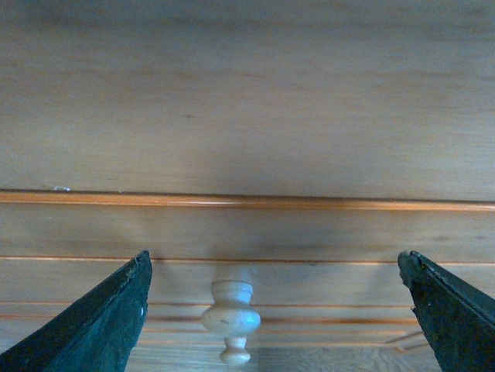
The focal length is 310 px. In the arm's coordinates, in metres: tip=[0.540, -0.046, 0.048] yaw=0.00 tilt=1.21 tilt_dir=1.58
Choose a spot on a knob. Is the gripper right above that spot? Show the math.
Knob: at (231, 317)
Going straight down, the gripper lands at: (272, 258)
Offset right in the image: about -0.015 m
Offset up in the image: about -0.009 m
Image right, in the arm's axes = (cos(yaw), sin(yaw)) = (cos(0.00), sin(0.00)) = (1.000, 0.000)
Image up, in the arm's axes = (-sin(yaw), cos(yaw)) = (0.000, 1.000)
Move = offset right * image right + offset up * image up = -0.015 * (1.000, 0.000) + (-0.009) * (0.000, 1.000) = (-0.015, -0.009) m
Target = tip + move = (0.540, -0.046) + (-0.015, -0.009) = (0.525, -0.055) m
Length of the move = sqrt((-0.015)^2 + (-0.009)^2) = 0.017 m
Lined up (within 0.02 m)? 0.017 < 0.02, so yes
